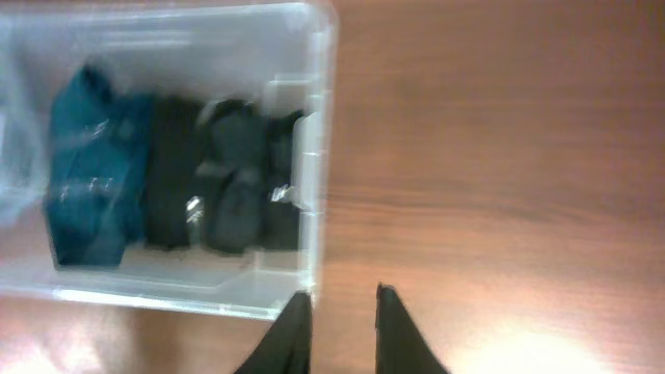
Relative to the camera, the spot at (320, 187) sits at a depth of 41.7cm.
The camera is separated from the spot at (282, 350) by 6.2cm.
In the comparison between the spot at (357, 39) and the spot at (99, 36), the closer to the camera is the spot at (99, 36).
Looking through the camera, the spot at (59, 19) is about 33.7cm away.
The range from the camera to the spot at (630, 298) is 35.9cm.
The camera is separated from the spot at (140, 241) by 40.9cm.
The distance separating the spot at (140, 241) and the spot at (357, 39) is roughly 37.1cm.
